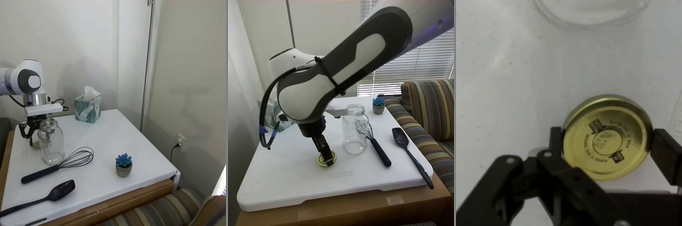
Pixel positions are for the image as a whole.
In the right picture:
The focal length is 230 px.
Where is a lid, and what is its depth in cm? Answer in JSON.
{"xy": [586, 147], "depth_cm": 16.8}
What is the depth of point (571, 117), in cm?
16.2
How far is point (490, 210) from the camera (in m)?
0.08
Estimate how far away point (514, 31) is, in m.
0.16
